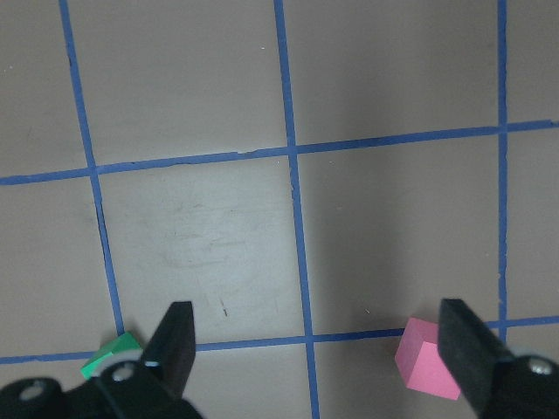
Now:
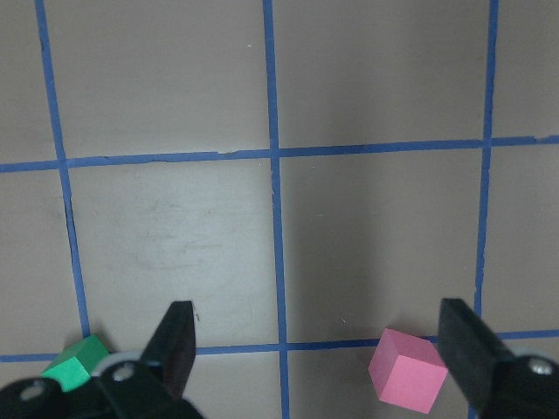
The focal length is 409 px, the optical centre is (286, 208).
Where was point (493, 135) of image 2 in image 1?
[508, 121]
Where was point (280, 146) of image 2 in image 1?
[297, 143]
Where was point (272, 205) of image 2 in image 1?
[292, 201]
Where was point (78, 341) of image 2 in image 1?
[113, 339]
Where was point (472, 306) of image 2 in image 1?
[497, 293]
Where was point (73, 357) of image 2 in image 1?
[110, 353]
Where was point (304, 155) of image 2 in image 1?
[321, 151]
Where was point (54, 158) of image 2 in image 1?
[85, 166]
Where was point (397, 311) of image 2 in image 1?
[421, 300]
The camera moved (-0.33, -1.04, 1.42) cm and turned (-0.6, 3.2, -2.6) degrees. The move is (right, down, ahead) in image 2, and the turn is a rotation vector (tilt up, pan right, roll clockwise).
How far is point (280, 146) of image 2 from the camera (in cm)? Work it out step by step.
In image 1: (297, 143)
Lens distortion: small
With the camera's turn undone = (297, 143) rotated by (0.6, -3.2, 2.6) degrees = (277, 139)
Disparity in y = 139 - 146 = -7 px, too small to triangulate
Depth ≈ 45.6 cm
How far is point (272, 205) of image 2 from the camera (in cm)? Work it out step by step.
In image 1: (292, 201)
Lens distortion: small
With the camera's turn undone = (292, 201) rotated by (0.6, -3.2, 2.6) degrees = (270, 196)
Disparity in y = 196 - 205 = -9 px, too small to triangulate
Depth ≈ 46.9 cm
